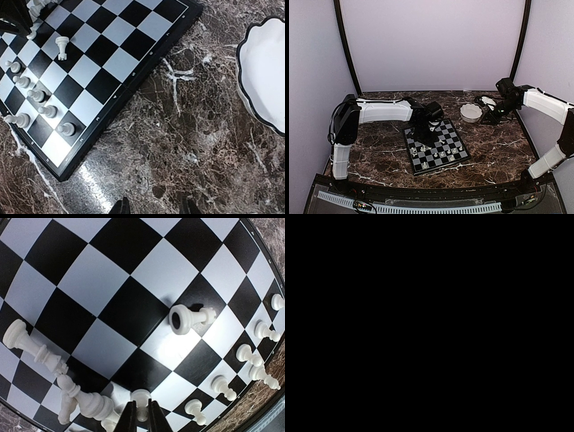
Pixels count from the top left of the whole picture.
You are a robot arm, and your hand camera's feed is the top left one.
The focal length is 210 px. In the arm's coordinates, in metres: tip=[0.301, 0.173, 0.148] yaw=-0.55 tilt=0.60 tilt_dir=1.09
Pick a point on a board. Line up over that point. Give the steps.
Board: pixel (118, 27)
Spot straight below the gripper: (161, 167)
Error right in the picture ≈ -0.051 m
Error up in the picture ≈ 0.169 m
Picture right, in the arm's axes = (cos(yaw), sin(yaw)) = (cos(-0.55), sin(-0.55)) = (0.853, -0.523)
Picture up, in the arm's axes = (-sin(yaw), cos(yaw)) = (0.523, 0.853)
Move = error right × picture right + error up × picture up = -0.051 × (0.853, -0.523) + 0.169 × (0.523, 0.853) = (0.045, 0.171) m
Target = tip + move = (0.301, 0.173) + (0.045, 0.171) = (0.346, 0.344) m
Length of the move = √(0.045² + 0.171²) = 0.177 m
Lined up to begin with (within 0.02 m)? 0.177 ≥ 0.02, so no
